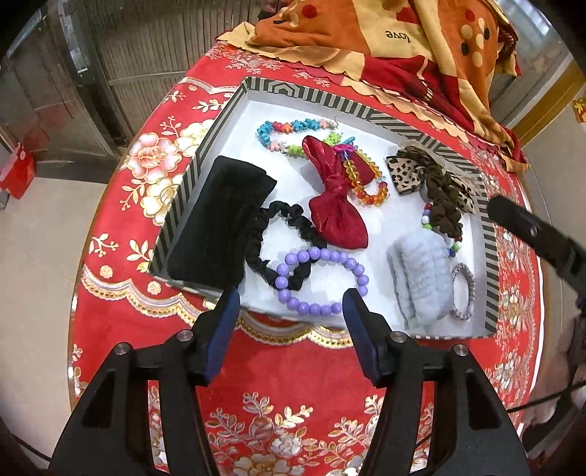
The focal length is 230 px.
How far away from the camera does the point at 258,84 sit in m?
0.209

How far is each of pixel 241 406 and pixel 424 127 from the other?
16.93 inches

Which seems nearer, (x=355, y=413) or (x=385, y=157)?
(x=355, y=413)

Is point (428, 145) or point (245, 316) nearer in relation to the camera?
point (245, 316)

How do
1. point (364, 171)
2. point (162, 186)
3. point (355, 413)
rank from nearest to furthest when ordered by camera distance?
1. point (355, 413)
2. point (162, 186)
3. point (364, 171)

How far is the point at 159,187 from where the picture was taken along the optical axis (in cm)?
18.3

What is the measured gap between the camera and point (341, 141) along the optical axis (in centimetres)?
23.1

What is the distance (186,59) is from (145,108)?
0.346m

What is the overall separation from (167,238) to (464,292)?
0.984 feet

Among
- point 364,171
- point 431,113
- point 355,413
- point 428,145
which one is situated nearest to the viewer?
point 355,413

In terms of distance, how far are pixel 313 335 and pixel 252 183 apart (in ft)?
0.421

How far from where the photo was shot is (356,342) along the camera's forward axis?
3.61 inches

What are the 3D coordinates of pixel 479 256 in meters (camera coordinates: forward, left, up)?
(0.208, -0.235, -0.020)

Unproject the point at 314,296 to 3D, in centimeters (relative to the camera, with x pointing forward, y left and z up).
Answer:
(17.4, -1.9, -4.5)

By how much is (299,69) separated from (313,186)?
228 millimetres

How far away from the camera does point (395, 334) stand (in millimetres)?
77

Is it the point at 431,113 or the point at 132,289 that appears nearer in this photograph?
the point at 132,289

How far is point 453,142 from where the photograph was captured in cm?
29.6

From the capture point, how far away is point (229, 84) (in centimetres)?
24.6

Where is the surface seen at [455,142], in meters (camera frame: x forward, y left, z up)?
(0.298, -0.298, 0.175)

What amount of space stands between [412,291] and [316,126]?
0.193m

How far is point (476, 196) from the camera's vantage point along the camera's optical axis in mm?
226

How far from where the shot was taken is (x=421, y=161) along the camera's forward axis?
222 millimetres
